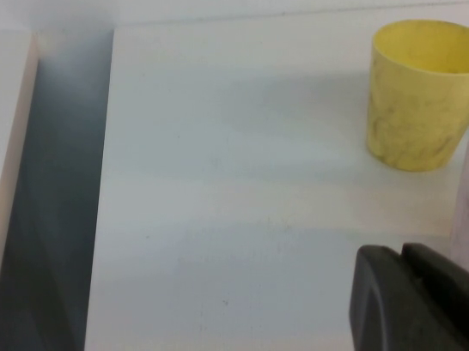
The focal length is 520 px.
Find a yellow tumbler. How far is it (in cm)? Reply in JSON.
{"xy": [418, 106], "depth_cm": 33.5}
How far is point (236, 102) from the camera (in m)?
0.460
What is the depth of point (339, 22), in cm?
56.9
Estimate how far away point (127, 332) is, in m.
0.288
